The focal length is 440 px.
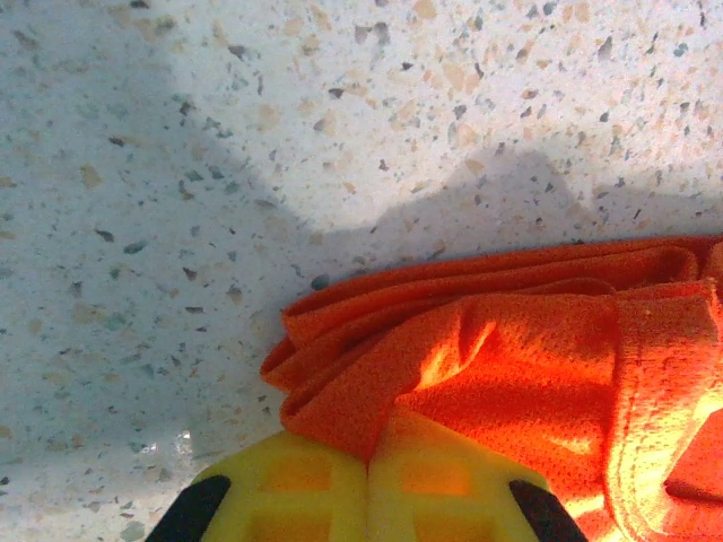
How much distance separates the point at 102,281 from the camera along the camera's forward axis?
70 millimetres

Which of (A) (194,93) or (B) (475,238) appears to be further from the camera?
(B) (475,238)

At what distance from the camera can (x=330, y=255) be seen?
8.1 cm

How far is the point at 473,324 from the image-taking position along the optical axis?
3.04 inches

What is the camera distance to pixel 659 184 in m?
0.10

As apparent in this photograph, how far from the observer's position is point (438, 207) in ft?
0.28

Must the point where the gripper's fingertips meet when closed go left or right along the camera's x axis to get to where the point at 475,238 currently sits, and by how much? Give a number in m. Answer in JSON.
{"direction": "right", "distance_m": 0.022}

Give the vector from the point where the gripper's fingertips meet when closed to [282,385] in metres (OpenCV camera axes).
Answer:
(-0.016, -0.013, -0.012)

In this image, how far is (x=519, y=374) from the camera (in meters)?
0.08

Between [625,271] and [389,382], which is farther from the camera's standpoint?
[625,271]

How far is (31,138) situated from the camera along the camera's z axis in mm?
62

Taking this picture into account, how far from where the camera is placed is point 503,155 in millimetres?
85

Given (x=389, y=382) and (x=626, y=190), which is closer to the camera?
(x=389, y=382)

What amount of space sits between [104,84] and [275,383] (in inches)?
2.17

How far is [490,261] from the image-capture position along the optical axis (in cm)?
9.0

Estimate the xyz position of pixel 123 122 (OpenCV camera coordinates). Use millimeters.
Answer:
(-35, -22, 65)

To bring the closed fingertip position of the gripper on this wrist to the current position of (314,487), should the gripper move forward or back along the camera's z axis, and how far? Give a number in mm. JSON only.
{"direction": "back", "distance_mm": 31}

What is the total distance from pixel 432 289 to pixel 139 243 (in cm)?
5.1

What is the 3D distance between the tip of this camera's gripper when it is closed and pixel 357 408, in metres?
0.03

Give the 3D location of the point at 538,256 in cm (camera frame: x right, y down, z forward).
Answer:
(3.7, -0.3, 9.3)

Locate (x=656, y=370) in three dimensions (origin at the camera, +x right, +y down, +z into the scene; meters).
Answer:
(0.054, 0.018, 0.079)

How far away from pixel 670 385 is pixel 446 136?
62 mm

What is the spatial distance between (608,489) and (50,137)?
0.12m

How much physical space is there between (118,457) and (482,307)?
0.07 metres

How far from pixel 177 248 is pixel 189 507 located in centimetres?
3.9
